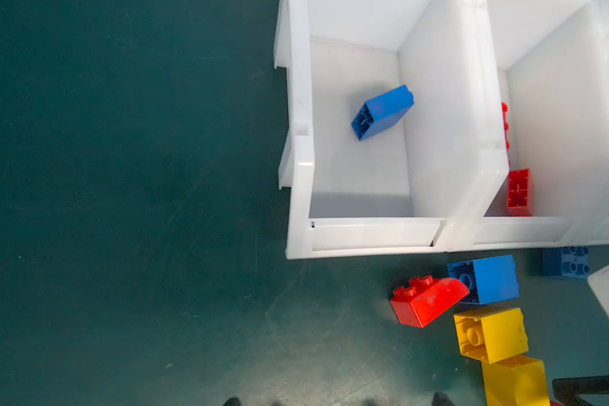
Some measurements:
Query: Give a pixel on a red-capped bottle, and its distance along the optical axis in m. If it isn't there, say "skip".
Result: skip
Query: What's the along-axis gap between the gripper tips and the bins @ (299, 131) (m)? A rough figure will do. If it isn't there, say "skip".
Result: roughly 0.09 metres
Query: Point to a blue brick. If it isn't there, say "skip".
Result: (381, 112)
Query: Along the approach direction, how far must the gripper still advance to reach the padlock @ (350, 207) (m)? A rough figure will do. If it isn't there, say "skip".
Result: skip
